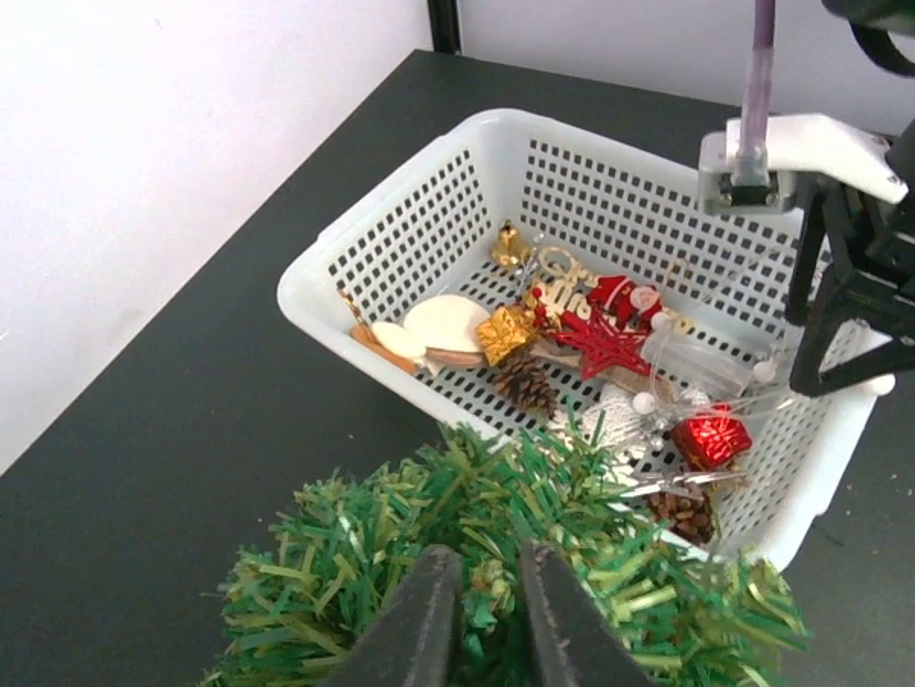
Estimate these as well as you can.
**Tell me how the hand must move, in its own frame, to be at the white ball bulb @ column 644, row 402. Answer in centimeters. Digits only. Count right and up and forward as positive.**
+10.2, -12.7, +29.1

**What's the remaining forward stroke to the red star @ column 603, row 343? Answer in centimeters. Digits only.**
34.5

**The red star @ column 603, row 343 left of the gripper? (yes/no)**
No.

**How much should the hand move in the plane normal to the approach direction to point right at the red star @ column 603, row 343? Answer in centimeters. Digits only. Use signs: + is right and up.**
+8.1, -10.6

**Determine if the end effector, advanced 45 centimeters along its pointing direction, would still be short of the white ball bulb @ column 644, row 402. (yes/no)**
No.

